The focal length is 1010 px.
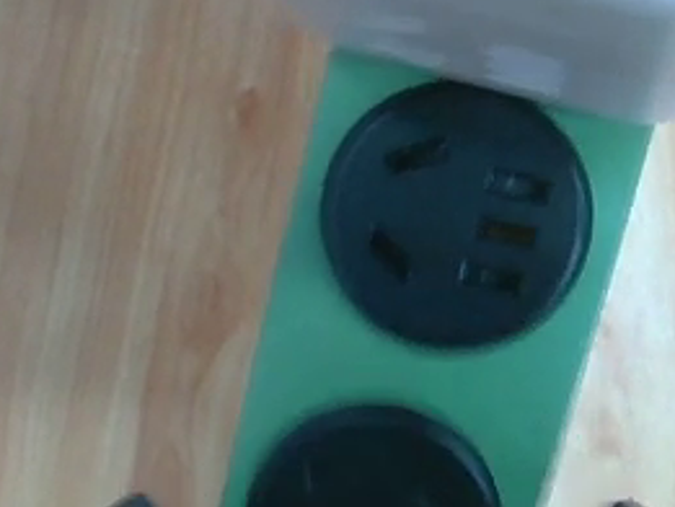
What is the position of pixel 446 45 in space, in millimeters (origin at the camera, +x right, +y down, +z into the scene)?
(12, -22, 111)

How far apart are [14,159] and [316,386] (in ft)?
0.43

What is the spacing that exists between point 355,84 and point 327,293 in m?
0.03

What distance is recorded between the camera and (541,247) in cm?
12.8

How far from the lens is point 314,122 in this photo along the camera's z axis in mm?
134

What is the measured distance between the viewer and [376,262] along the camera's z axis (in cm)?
13.1

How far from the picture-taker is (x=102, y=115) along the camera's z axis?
0.24 meters

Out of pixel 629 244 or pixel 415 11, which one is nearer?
pixel 415 11

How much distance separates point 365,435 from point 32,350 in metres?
0.12

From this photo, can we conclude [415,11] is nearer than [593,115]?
Yes

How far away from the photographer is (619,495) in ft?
0.80

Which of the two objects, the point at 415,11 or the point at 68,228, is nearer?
the point at 415,11

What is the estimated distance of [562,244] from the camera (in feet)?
0.42

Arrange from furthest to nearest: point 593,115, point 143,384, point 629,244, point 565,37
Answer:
point 629,244 > point 143,384 > point 593,115 > point 565,37

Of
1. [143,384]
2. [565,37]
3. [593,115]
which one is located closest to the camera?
[565,37]

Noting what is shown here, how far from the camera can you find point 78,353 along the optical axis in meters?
0.23

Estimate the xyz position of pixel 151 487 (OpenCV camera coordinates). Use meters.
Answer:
(-0.043, 0.054, 0.228)

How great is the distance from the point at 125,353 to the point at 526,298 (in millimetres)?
128

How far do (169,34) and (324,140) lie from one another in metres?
0.12

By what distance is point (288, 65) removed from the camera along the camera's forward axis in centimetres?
25.0

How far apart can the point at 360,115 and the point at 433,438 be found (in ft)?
0.14

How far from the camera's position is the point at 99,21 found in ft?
0.80

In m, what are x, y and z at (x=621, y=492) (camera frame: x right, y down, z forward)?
(0.071, 0.059, 0.243)
